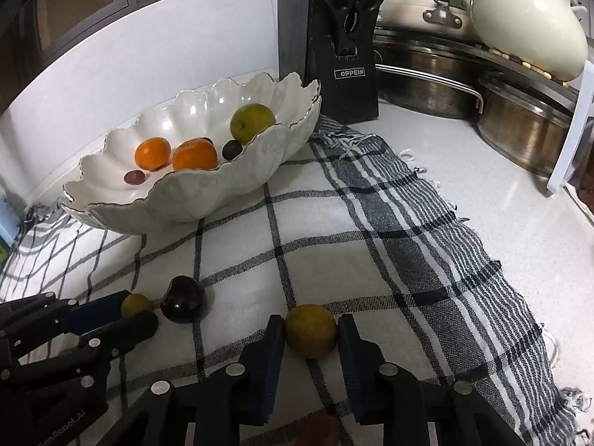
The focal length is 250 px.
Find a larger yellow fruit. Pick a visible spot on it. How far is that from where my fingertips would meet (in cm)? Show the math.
Where the fingertips would meet: pixel (313, 323), depth: about 12.9 cm
Larger yellow fruit: pixel (311, 330), depth: about 11.2 cm
Forward = object depth - fingertip depth = 11.2 - 12.9 = -1.7 cm
Right of the fingertips: about -0.1 cm
Down from the fingertips: about -0.1 cm
Distance = sqrt(forward^2 + right^2 + down^2) = sqrt((-1.7)^2 + (-0.1)^2 + (-0.1)^2) = 1.7 cm
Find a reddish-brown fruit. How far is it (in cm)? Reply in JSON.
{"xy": [316, 442], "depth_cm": 8.6}
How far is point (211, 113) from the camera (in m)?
0.296
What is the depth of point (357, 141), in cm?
24.7
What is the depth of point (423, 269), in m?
0.147
